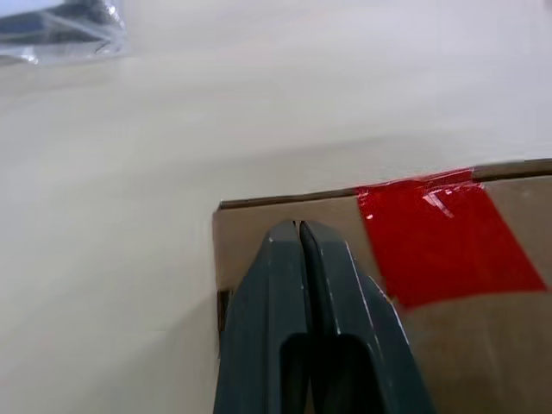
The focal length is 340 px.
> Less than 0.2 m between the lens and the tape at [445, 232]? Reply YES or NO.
YES.
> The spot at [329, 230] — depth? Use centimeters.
It's 9 cm away.
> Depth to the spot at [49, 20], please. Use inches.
It's roughly 10 in from the lens.
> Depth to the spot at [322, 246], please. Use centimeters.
About 8 cm.
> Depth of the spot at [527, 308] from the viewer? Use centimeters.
9 cm from the camera.
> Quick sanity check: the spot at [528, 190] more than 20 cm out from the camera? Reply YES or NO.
NO.
